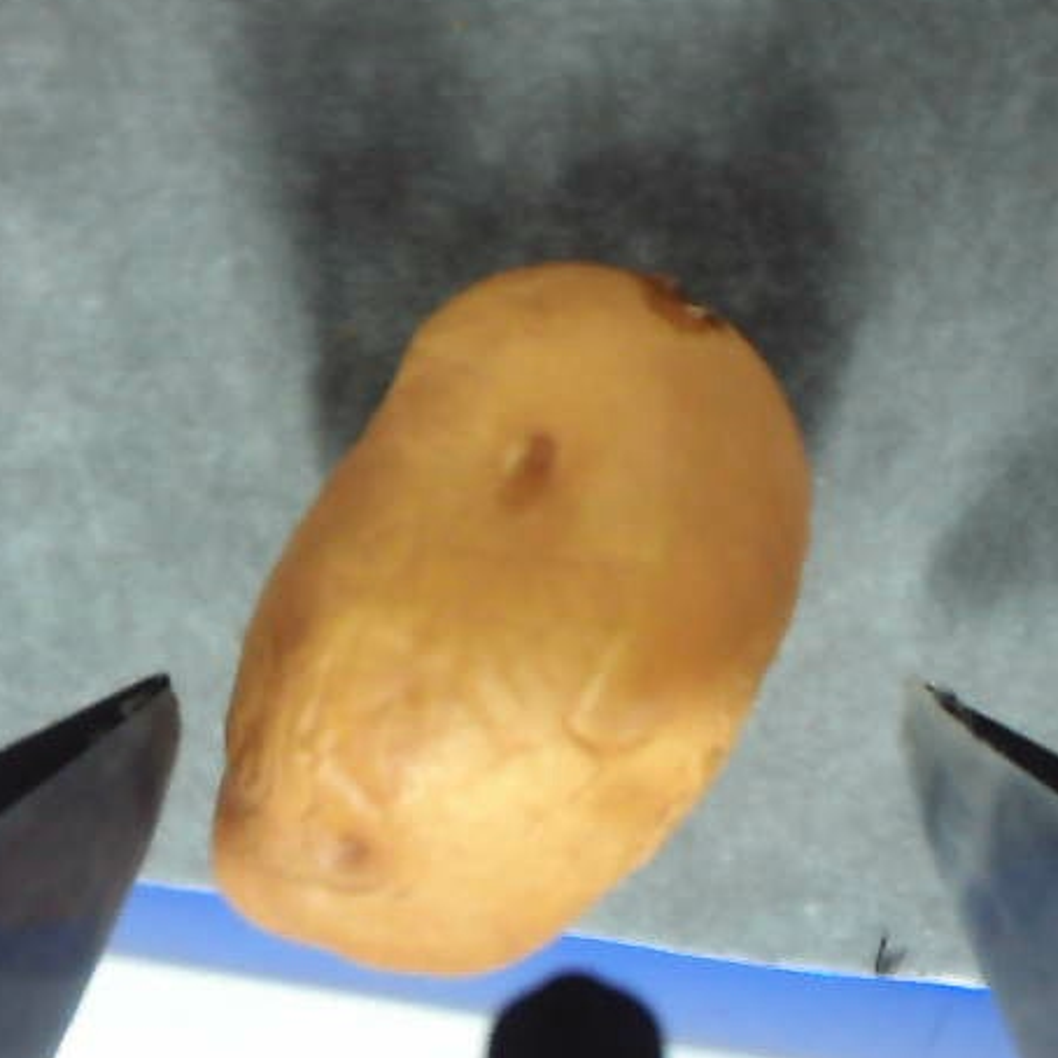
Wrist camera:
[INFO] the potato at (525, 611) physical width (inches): 2.1
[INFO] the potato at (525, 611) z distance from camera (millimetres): 100
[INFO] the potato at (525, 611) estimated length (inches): 3.1
